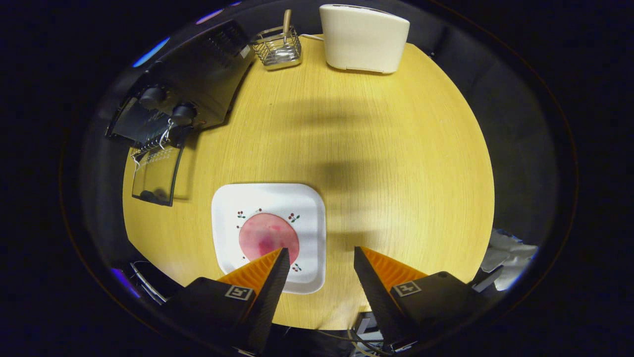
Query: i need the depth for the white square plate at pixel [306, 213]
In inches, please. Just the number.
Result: 7.5
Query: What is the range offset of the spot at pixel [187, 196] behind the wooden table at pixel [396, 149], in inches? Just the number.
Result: 1.6
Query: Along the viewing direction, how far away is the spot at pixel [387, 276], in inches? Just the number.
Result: 3.3
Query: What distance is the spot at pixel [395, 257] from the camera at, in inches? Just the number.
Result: 6.8
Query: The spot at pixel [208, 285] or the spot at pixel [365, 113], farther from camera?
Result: spot at pixel [365, 113]
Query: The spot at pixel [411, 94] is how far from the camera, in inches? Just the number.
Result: 7.4
